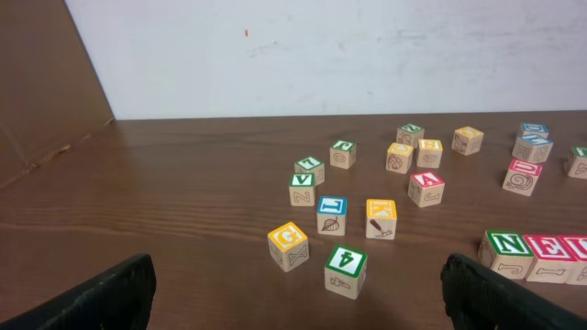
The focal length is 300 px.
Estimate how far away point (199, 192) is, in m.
0.420
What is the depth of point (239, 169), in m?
0.465
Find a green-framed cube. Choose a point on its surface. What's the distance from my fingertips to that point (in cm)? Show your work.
Where the fingertips would meet: at (292, 270), depth: about 9.5 cm
Green-framed cube: at (346, 269), depth: about 25.4 cm
Forward = object depth - fingertip depth = 25.4 - 9.5 = 15.9 cm
Right of the fingertips: about 4.4 cm
Down from the fingertips: about 5.6 cm
Distance = sqrt(forward^2 + right^2 + down^2) = sqrt(15.9^2 + 4.4^2 + 5.6^2) = 17.4 cm
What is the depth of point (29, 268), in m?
0.324
